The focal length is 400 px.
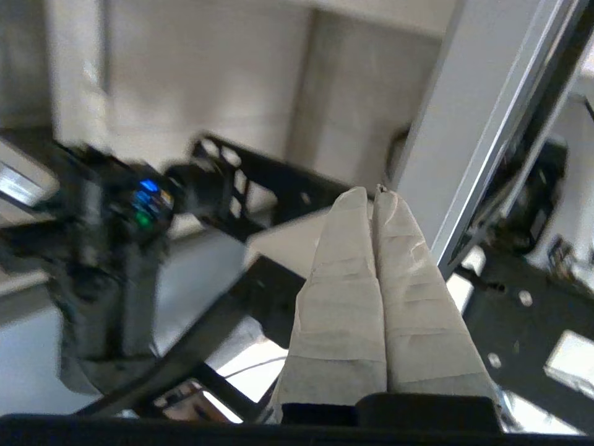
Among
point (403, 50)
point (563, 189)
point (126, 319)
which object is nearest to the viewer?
point (126, 319)

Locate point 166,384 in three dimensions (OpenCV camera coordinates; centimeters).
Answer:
(-9.7, 12.1, 30.7)

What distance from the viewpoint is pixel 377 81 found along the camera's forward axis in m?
1.247

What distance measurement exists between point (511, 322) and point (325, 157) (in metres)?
1.088

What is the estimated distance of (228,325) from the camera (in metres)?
0.327

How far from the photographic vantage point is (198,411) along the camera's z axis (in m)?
0.313

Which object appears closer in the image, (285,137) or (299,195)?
(299,195)

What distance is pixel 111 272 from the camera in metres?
0.524

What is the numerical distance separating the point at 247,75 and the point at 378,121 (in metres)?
0.446

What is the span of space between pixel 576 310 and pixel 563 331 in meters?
0.029

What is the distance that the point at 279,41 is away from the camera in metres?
1.179

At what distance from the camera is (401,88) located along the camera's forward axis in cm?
121.4

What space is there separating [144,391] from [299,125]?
4.177ft

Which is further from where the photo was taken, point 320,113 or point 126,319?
point 320,113

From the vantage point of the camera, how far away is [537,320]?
1.431 ft

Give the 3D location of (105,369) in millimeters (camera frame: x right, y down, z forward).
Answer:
(-273, 210, 590)

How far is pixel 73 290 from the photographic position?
0.508m

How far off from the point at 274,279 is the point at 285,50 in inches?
42.00

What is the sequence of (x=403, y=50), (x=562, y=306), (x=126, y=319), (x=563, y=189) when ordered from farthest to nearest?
(x=403, y=50) → (x=563, y=189) → (x=126, y=319) → (x=562, y=306)

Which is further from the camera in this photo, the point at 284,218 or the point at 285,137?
the point at 285,137

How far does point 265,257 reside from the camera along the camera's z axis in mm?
321

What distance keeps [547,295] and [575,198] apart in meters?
0.555

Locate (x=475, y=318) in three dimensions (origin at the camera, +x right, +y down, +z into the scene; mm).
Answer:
(220, 118, 473)
